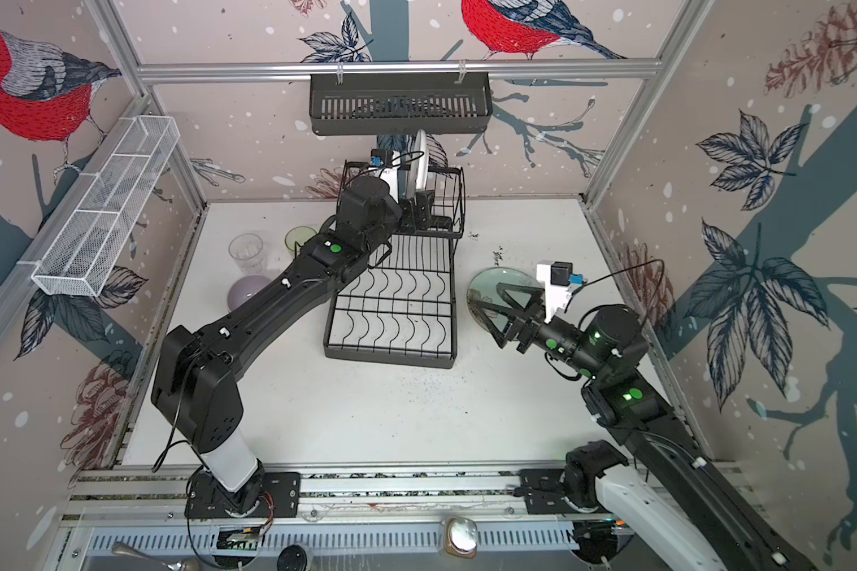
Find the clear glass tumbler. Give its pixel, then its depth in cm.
(246, 250), 108.1 cm
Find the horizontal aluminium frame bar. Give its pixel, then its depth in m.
(319, 68), 0.939 m
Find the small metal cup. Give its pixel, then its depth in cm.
(462, 542), 61.3 cm
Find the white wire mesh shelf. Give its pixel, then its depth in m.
(87, 245), 0.730 m
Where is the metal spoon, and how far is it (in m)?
(186, 569), 0.669 m
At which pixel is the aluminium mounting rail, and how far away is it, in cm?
(329, 492), 76.3 cm
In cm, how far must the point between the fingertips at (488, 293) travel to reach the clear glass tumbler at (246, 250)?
65.4
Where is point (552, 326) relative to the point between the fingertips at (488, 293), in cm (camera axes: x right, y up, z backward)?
7.7, -4.0, 7.4
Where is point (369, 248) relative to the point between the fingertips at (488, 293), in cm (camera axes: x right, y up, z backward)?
-20.3, 7.9, 8.0
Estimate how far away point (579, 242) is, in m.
1.14
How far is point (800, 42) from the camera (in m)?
0.63
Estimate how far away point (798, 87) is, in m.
0.64
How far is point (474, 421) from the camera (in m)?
0.83
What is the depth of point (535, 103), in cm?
103.6
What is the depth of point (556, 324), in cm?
63.3
